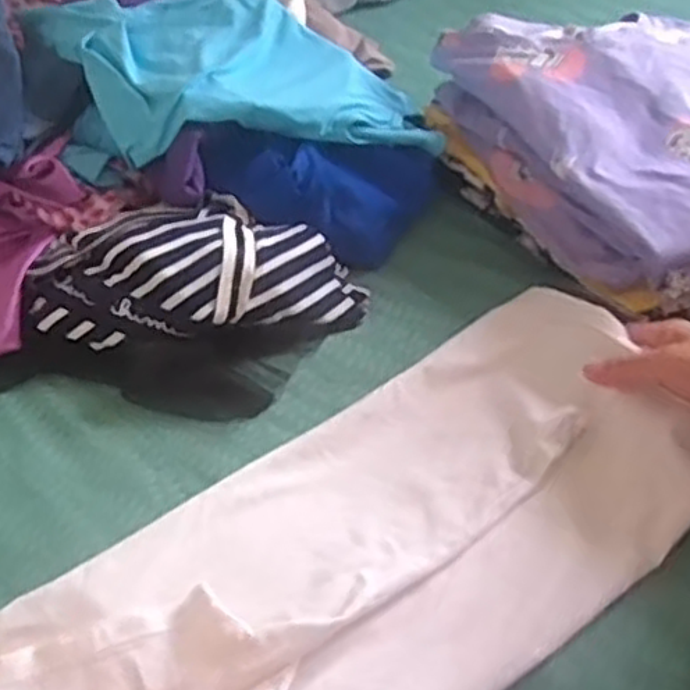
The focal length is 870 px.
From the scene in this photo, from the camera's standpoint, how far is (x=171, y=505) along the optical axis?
586mm

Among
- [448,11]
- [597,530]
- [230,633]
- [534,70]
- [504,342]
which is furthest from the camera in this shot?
[448,11]

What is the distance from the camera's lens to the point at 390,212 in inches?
31.47

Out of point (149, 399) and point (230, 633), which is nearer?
point (230, 633)

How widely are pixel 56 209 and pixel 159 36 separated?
20.2 cm

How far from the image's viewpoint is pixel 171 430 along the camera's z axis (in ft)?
2.10

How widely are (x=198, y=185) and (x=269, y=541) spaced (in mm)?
299

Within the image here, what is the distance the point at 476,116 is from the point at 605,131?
0.13 meters

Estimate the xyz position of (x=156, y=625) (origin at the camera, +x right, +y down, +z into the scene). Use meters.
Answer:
(-0.114, 0.169, 0.519)

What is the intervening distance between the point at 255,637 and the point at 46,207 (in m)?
0.39

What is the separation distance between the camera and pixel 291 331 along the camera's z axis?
695 millimetres

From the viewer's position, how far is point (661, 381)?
61.5 cm

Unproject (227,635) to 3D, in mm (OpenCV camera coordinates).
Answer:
(-70, 171, 515)

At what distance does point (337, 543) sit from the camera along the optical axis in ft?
1.92

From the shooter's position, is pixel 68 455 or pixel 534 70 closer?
pixel 68 455

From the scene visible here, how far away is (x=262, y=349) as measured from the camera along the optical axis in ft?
2.24

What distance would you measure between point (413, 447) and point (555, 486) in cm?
9.6

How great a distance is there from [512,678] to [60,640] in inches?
10.40

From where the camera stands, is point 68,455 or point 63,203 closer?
point 68,455

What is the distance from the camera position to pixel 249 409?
0.66 meters

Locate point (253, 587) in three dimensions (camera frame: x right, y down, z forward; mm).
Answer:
(-60, 155, 561)

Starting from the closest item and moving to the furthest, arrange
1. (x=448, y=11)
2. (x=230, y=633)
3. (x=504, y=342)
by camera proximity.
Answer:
(x=230, y=633) < (x=504, y=342) < (x=448, y=11)

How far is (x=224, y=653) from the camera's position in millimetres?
509
